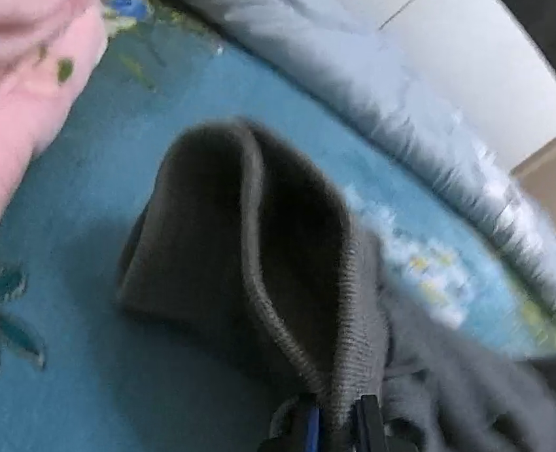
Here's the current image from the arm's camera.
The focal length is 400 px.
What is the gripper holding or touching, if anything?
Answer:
The gripper appears to be pinching a piece of dark grey fabric.
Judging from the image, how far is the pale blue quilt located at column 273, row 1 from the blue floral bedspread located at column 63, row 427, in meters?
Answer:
0.505 m
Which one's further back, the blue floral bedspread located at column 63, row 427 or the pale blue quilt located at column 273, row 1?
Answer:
the pale blue quilt
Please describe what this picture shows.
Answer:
A dark grey piece of cloth is bunched up above a blue floral bedspread, with pink fabric at the upper left and a pale blue quilt along the top right.
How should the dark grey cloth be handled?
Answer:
Grip firmly and lift slowly.
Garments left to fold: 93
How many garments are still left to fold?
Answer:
There are 93 garments left to fold.
